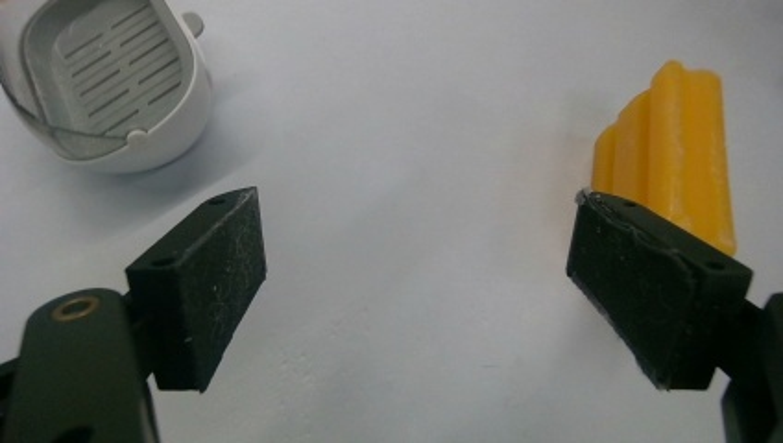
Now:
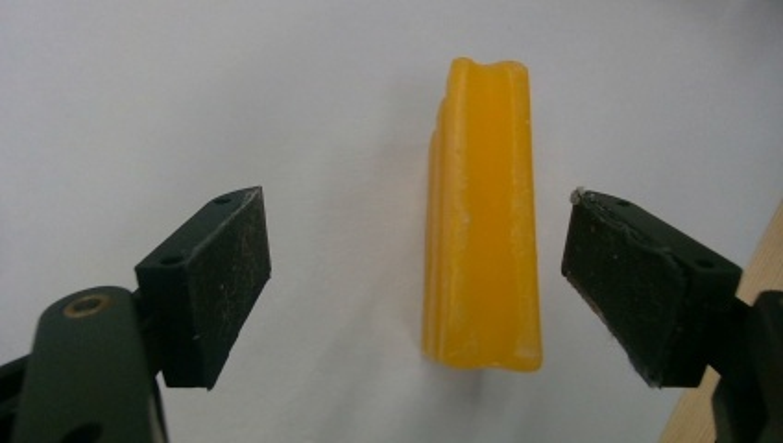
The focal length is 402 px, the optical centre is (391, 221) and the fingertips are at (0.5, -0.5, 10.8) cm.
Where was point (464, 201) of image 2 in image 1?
[679, 140]
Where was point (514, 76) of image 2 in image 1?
[712, 79]
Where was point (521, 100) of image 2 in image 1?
[717, 95]
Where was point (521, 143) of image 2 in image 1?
[718, 119]
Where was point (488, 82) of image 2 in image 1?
[693, 79]
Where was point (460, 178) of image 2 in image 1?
[677, 127]
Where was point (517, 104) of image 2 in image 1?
[715, 96]
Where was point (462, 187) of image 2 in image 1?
[678, 132]
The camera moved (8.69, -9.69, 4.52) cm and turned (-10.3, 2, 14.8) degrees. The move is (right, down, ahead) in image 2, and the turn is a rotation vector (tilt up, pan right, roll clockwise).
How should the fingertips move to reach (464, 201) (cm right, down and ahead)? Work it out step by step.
Same point in image 1: (679, 140)
Lens distortion: small
With the camera's turn undone = (679, 140) rotated by (10.3, -2, -14.8) degrees = (637, -10)
Parallax in y = -10 - 201 = -211 px
Pixels from centre = -10 - 221 = -231 px
Depth = (focal length * move down - pixels from centre * move ahead) / parallax = (402 * (-9.69) - (-231) * 4.52) / (-211) = (-3895.38 - (-1044.12)) / (-211) = -2851.26 / (-211) = 13.5 cm
Right of the camera = (x - centre x) * depth / focal length = (464 - 391) * 13.5 / 402 = 2.5 cm
Down from the camera = (y - centre y) * depth / focal length = (201 - 221) * 13.5 / 402 = -0.7 cm
From the fingertips = (right, down, depth) - fingertips = (2.5, -0.7, 13.5) - (0.5, -0.5, 10.8) = (2.0, -0.2, 2.7) cm
Between the fingers? no
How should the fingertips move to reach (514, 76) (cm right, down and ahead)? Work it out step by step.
Same point in image 1: (712, 79)
Lens distortion: small
With the camera's turn undone = (712, 79) rotated by (10.3, -2, -14.8) degrees = (662, -88)
Parallax in y = -88 - 76 = -164 px
Pixels from centre = -88 - 221 = -309 px
Depth = (focal length * move down - pixels from centre * move ahead) / parallax = (402 * (-9.69) - (-309) * 4.52) / (-164) = (-3895.38 - (-1396.68)) / (-164) = -2498.7 / (-164) = 15.2 cm
Right of the camera = (x - centre x) * depth / focal length = (514 - 391) * 15.2 / 402 = 4.7 cm
Down from the camera = (y - centre y) * depth / focal length = (76 - 221) * 15.2 / 402 = -5.5 cm
From the fingertips = (right, down, depth) - fingertips = (4.7, -5.5, 15.2) - (0.5, -0.5, 10.8) = (4.2, -5.0, 4.4) cm
Between the fingers? no
